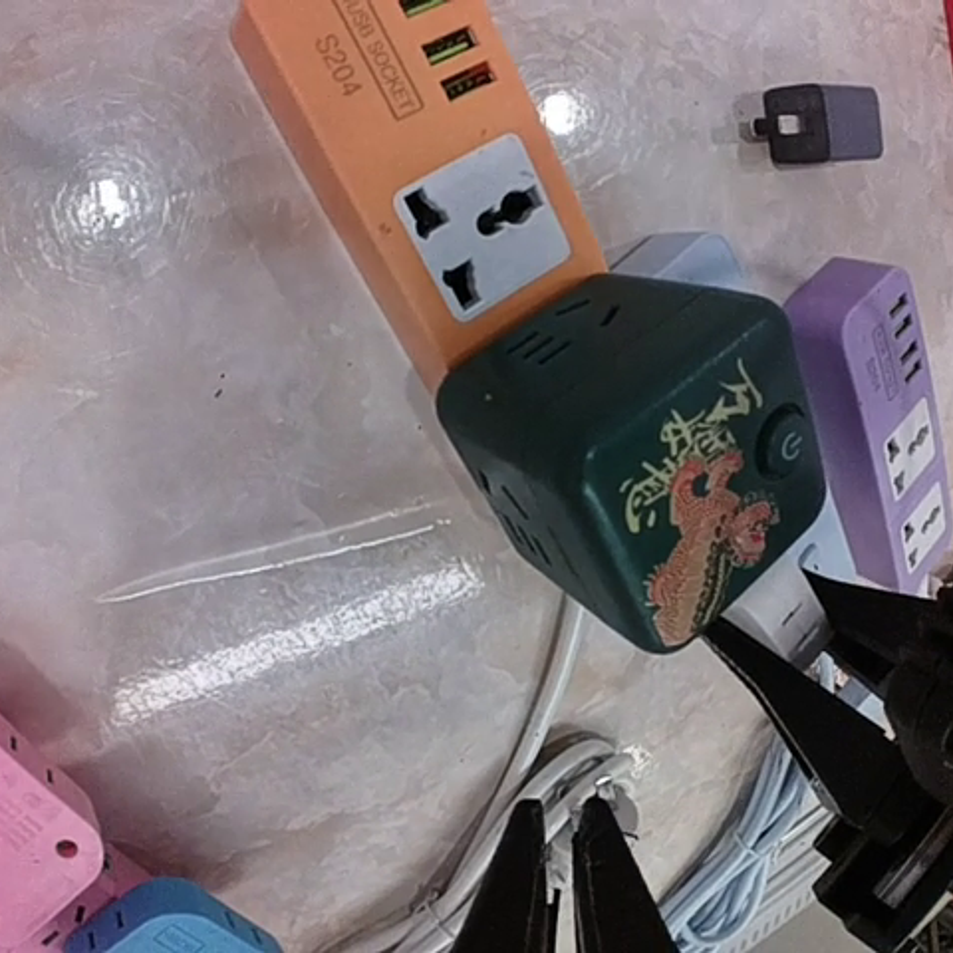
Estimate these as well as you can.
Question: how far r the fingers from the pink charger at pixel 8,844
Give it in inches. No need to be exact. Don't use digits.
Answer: five inches

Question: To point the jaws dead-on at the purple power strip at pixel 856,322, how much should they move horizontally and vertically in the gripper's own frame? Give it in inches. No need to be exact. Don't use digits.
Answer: four inches right, one inch up

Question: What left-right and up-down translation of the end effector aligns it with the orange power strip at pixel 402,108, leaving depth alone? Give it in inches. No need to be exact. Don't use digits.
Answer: one inch left, four inches up

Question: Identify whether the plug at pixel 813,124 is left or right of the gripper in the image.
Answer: right

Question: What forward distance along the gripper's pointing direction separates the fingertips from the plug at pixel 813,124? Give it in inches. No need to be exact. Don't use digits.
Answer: seven inches

